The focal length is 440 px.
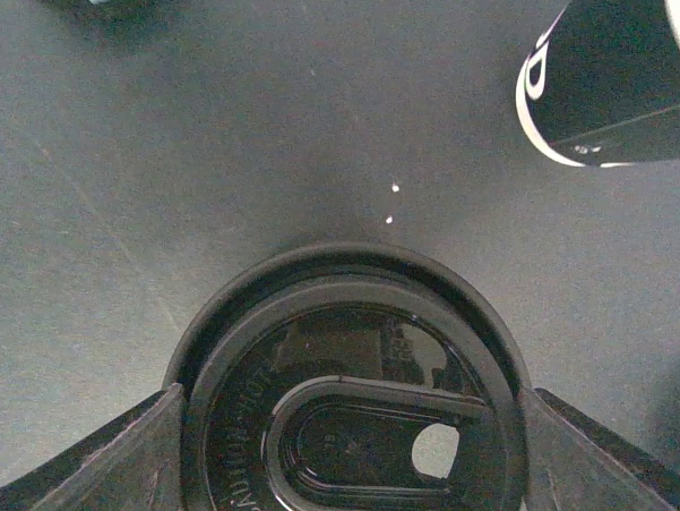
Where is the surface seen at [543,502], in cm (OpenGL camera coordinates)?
(3.8, -4.6, -8.2)

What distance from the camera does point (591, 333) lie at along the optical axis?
20.2 centimetres

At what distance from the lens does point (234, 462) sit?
92 mm

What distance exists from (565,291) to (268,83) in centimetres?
16.0

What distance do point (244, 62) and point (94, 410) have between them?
0.159m

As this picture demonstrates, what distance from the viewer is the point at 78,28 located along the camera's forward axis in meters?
0.180

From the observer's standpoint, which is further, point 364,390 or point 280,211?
point 280,211

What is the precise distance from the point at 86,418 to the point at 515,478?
0.563 feet

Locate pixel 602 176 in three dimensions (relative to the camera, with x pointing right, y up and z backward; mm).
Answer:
(120, 36, -201)

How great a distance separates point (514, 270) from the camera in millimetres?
198

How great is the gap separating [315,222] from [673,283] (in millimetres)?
170

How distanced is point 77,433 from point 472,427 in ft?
0.553

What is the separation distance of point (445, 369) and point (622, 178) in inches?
6.40

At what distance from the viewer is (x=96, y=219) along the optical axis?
0.598 feet

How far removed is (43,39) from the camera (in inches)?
7.05

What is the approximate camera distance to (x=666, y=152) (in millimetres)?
141

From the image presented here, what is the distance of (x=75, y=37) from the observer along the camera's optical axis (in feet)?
0.591

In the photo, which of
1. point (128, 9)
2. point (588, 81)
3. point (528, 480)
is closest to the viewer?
point (528, 480)

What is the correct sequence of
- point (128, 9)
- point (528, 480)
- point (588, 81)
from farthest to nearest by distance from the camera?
point (128, 9), point (588, 81), point (528, 480)

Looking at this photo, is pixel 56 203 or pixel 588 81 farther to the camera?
pixel 56 203

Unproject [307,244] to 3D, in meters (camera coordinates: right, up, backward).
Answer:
(-0.014, 0.005, -0.189)

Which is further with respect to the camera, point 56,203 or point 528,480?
point 56,203

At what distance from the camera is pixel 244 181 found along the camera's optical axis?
0.615ft
